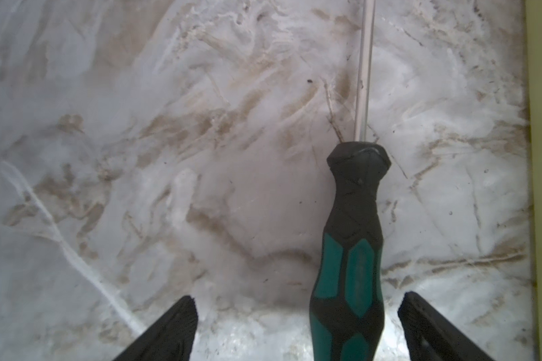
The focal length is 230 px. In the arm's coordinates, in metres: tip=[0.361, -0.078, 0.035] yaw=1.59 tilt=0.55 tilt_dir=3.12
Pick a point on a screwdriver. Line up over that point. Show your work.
Screwdriver: at (345, 306)
Spot straight below the gripper: (298, 280)
Offset right in the picture ≈ 0.019 m
Offset up in the picture ≈ 0.002 m
Picture right, in the arm's axes = (cos(yaw), sin(yaw)) = (cos(1.59), sin(1.59)) = (-0.019, 1.000)
Picture up, in the arm's axes = (-sin(yaw), cos(yaw)) = (-1.000, -0.019)
Move = offset right × picture right + offset up × picture up = 0.019 × (-0.019, 1.000) + 0.002 × (-1.000, -0.019) = (-0.002, 0.019) m
New position = tip + move = (0.361, -0.078) + (-0.002, 0.019) = (0.359, -0.059) m
Length of the move = √((-0.002)² + 0.019²) = 0.019 m
Lined up already (within 0.02 m)? 0.019 < 0.02, so yes
